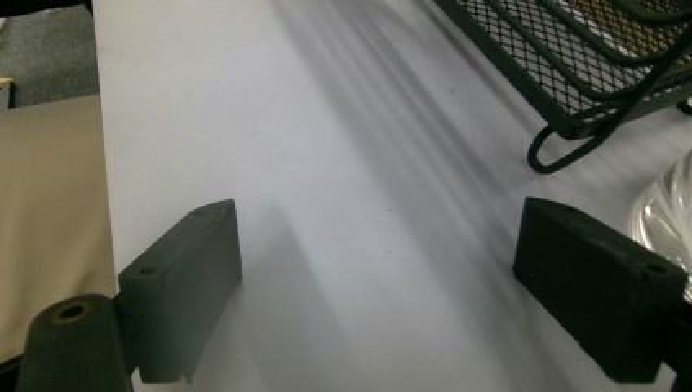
[request] Please compare the point at (255, 334) and the white table @ (327, 123) and say which is nearer to the camera.
[reply] the point at (255, 334)
[request] how about the point at (242, 309), is it farther than 6 cm from the camera
Write 1 for yes and 0 for no.
[reply] 1
[request] How far does the white table @ (327, 123) sit from the point at (31, 307)? Use centimetres.
[reply] 21.3 cm
[request] Could you tell me how far apart the point at (353, 56) and the point at (472, 296) really are? Use centimetres.
[reply] 10.5 cm
[request] Figure out whether the point at (353, 56) or the point at (407, 262) is nearer the camera.
[reply] the point at (407, 262)
[request] Would you say the point at (472, 296) is behind the point at (219, 54), depth-wise, from the camera's view? Write 1 for yes and 0 for no.
[reply] 0
[request] Please report the distance between the lens and the point at (31, 307). Use centimetres.
[reply] 20.6 cm
